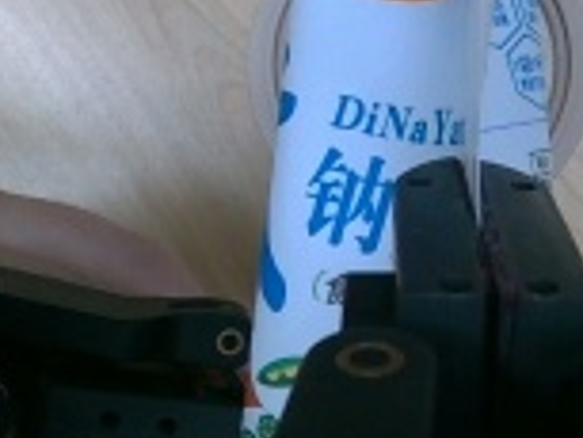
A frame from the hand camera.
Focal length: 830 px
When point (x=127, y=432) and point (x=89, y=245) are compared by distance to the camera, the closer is point (x=127, y=432).
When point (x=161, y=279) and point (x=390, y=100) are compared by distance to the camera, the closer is point (x=390, y=100).
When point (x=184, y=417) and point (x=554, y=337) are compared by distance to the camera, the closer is point (x=554, y=337).
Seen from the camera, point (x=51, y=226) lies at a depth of 8 in.
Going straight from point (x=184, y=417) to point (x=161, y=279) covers 2 in.
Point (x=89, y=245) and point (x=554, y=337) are 5 in apart.
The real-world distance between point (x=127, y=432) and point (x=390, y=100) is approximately 3 in.
